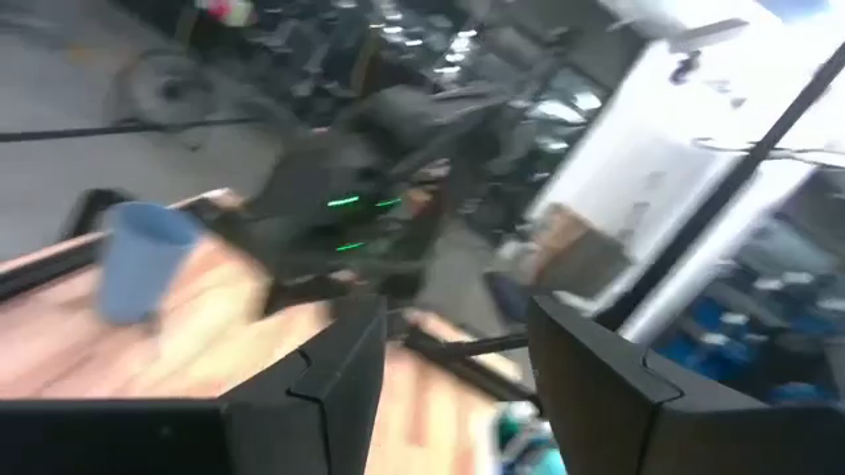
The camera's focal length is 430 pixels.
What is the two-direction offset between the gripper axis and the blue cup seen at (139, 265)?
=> Shift 0.307 metres left and 0.118 metres down.
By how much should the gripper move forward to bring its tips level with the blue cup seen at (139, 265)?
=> I'd say 0.307 metres.
